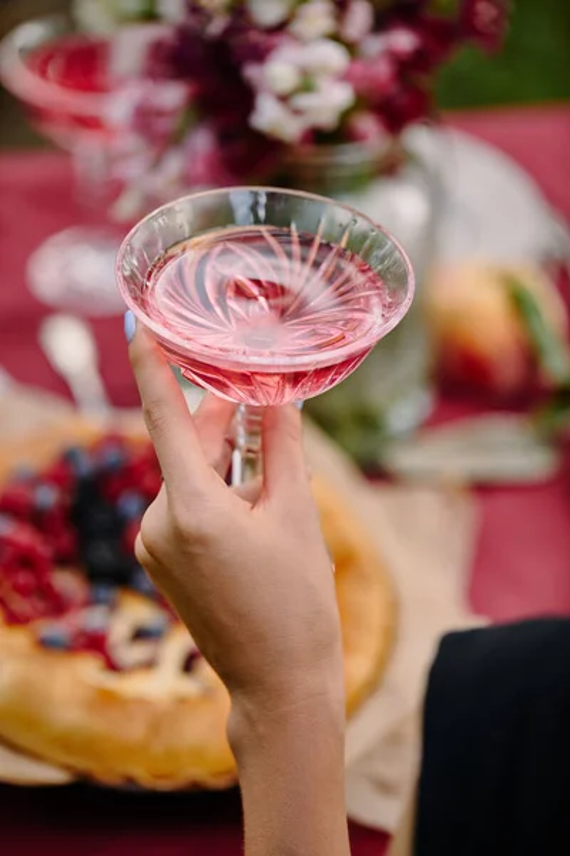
(1) Tell me how far into the scene the silver spoon at <76, 361> sits, measured from the camera.
Solution: 0.967 m
(2) The crystal coupe glass at <262, 296> vs the flower vase at <405, 347>, which is nearer the lens?
Solution: the crystal coupe glass
(3) Can you estimate how wide the crystal coupe glass at <262, 296> actually is?
Solution: 0.109 m
(4) how far apart the silver spoon at <76, 361> and the crystal coupe glass at <262, 296>
Solution: 0.328 m
(5) how long is the flower vase at <405, 347>
Solution: 0.164 m
